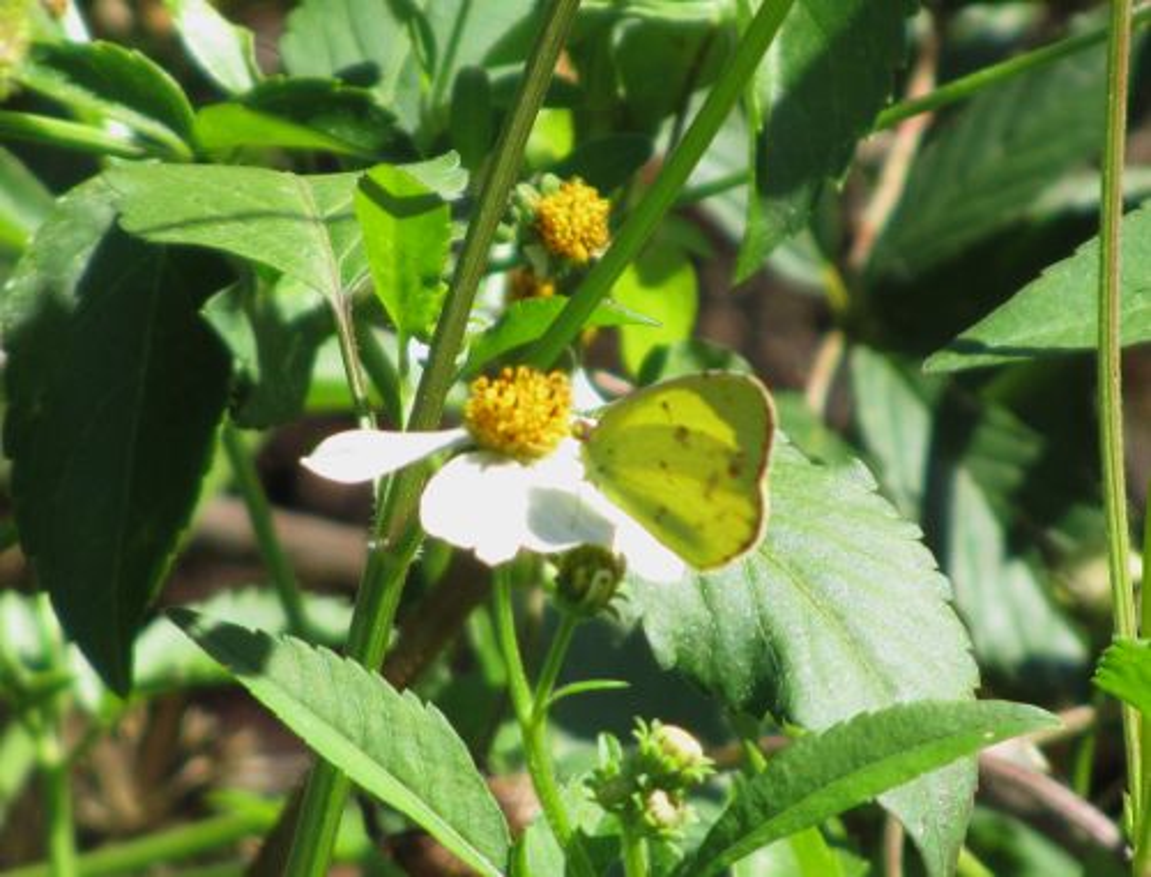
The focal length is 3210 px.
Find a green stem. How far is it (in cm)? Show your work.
Location: (528, 712)
Edge pixels: (493, 572), (562, 845)
Size in pixels = sqrt((562 - 493)^2 + (845 - 572)^2) = 282 px
Real size: about 2.3 cm
Depth = focal length * real size / size in pixels = 3210 * 2.3 / 282 = 26.2 cm
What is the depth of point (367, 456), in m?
0.260
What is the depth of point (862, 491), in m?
0.296
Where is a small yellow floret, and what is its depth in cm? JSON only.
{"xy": [519, 413], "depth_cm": 26.9}
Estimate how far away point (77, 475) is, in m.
0.311
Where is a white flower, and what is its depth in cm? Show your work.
Location: (505, 479)
Edge pixels: (321, 443), (680, 562)
Size in pixels = sqrt((680 - 321)^2 + (562 - 443)^2) = 378 px
Real size: about 3.1 cm
Depth = focal length * real size / size in pixels = 3210 * 3.1 / 378 = 26.3 cm
